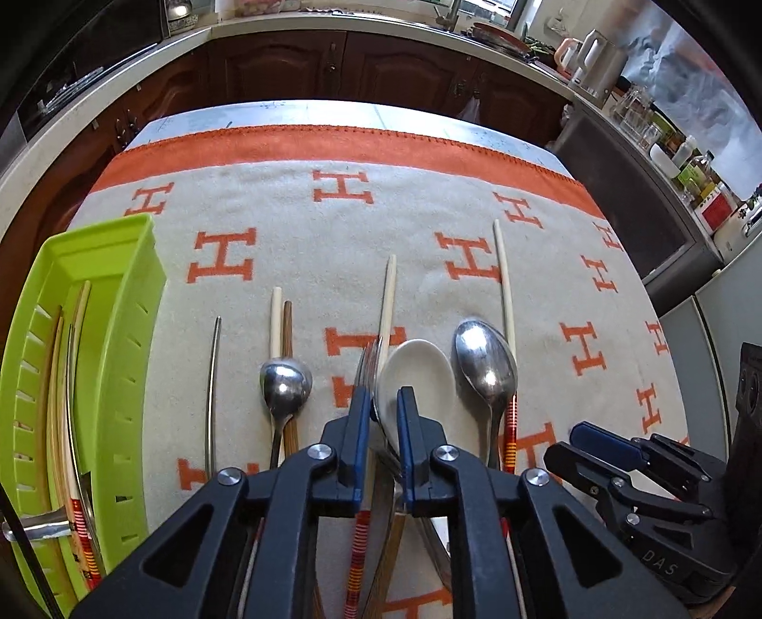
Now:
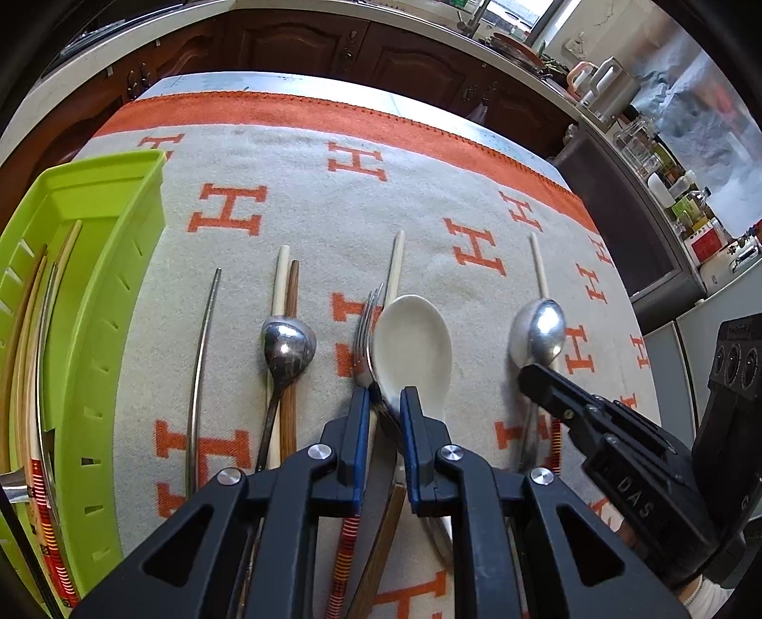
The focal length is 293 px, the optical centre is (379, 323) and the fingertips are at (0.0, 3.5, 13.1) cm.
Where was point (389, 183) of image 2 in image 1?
[376, 205]
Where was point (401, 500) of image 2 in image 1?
[401, 525]
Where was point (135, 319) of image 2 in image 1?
[150, 371]
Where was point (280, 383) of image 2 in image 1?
[281, 419]
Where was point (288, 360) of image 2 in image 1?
[287, 398]
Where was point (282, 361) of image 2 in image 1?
[282, 399]
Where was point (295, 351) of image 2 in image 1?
[292, 388]
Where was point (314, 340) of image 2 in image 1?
[309, 376]
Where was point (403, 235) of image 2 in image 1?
[395, 259]
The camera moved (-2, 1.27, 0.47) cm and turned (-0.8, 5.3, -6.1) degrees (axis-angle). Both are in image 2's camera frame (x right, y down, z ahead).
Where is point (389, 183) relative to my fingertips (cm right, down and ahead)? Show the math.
Same point in image 1: (376, 205)
Lens distortion: small
With the camera's turn undone = (376, 205) rotated by (0.8, -5.3, 6.1) degrees = (362, 199)
Shift in x = 362 - 389 = -27 px
Pixels from centre = 362 - 379 = -17 px
Depth = (focal length × move right - pixels from centre × move ahead) / shift = (293 × (-2) - (-17) × 0.47) / (-27) = (-586 - (-7.99)) / (-27) = -578.01 / (-27) = 21.4 cm
Right of the camera ≈ 0.8 cm
Down from the camera ≈ -11.1 cm
Offset = (right, down, depth) - fingertips = (0.8, -11.1, 21.4) - (0.0, 3.5, 13.1) = (0.8, -14.6, 8.3) cm
If I closed now, would that point be between the fingertips? no
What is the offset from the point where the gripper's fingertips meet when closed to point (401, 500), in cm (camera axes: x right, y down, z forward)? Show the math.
Same point in image 1: (401, 525)
Lens distortion: significant, but it mostly cancels in the depth
With the camera's turn undone = (401, 525) rotated by (0.8, -5.3, 6.1) degrees = (353, 519)
Shift in x = 353 - 401 = -48 px
Pixels from centre = 353 - 379 = -26 px
Depth = (focal length × move right - pixels from centre × move ahead) / shift = (293 × (-2) - (-26) × 0.47) / (-48) = (-586 - (-12.22)) / (-48) = -573.78 / (-48) = 12.0 cm
Right of the camera ≈ 1.1 cm
Down from the camera ≈ 8.4 cm
Offset = (right, down, depth) - fingertips = (1.1, 8.4, 12.0) - (0.0, 3.5, 13.1) = (1.1, 4.9, -1.1) cm
If I closed now, would that point be between the fingertips? no
